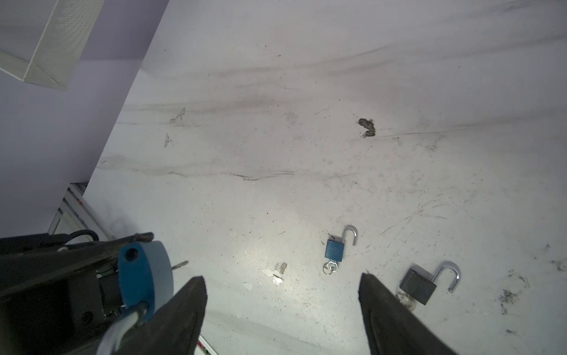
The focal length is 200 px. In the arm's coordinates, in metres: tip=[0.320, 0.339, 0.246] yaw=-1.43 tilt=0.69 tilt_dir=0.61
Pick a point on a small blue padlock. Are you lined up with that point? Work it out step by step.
Small blue padlock: pixel (335, 247)
Spot straight below the gripper: (329, 227)
Error right in the image ≈ 0.010 m
Error up in the image ≈ -0.025 m
Image right, in the arm's axes = (cos(yaw), sin(yaw)) = (cos(-1.43), sin(-1.43)) = (0.140, -0.990)
Image up, in the arm's axes = (-sin(yaw), cos(yaw)) = (0.990, 0.140)
Move = error right * image right + error up * image up = 0.010 * (0.140, -0.990) + (-0.025) * (0.990, 0.140) = (-0.023, -0.013) m
Target = tip + move = (0.320, 0.339) + (-0.023, -0.013) = (0.297, 0.326) m
Distance to move = sqrt((-0.023)^2 + (-0.013)^2) = 0.026 m
Lined up (within 0.02 m)? 0.026 >= 0.02, so no
